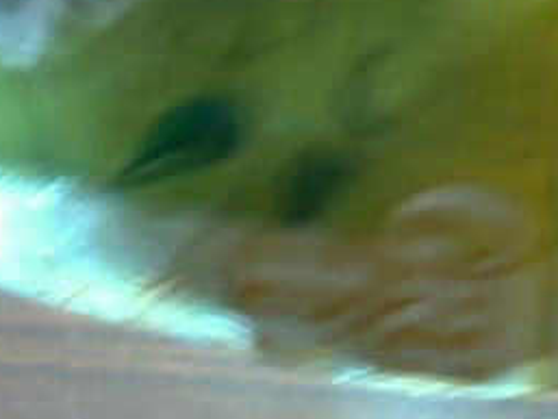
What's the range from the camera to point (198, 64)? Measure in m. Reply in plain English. Point (198, 64) has a depth from the camera of 0.108 metres.
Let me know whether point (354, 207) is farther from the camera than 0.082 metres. yep
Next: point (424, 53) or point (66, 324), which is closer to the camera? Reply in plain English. Between point (424, 53) and point (66, 324), the one that comes first in depth is point (424, 53).
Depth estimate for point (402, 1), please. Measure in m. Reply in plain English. The picture puts point (402, 1) at a depth of 0.100 metres.
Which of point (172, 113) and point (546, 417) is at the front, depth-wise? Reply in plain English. Measured from the camera, the closer of point (172, 113) and point (546, 417) is point (172, 113).
